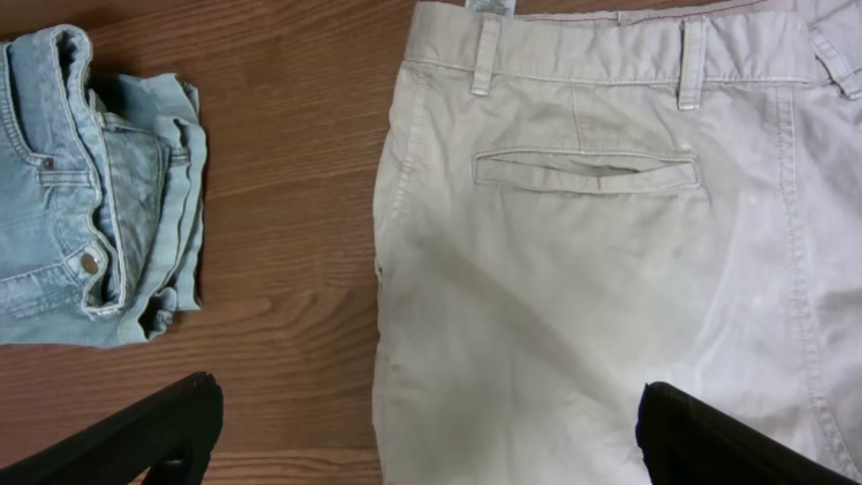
How far is the beige shorts from me, looking through this camera in mm?
Answer:
roughly 307 millimetres
how far away is the cloth at 103,143 from the camera in this shot
Report lengths in mm.
Answer:
roughly 304 millimetres
More than 65 millimetres wide: is that true of the back welt pocket? Write 1 for yes and 0 for no.
Answer:
0
How much does the back welt pocket measure along its longest side in mm?
Answer:
roughly 155 millimetres
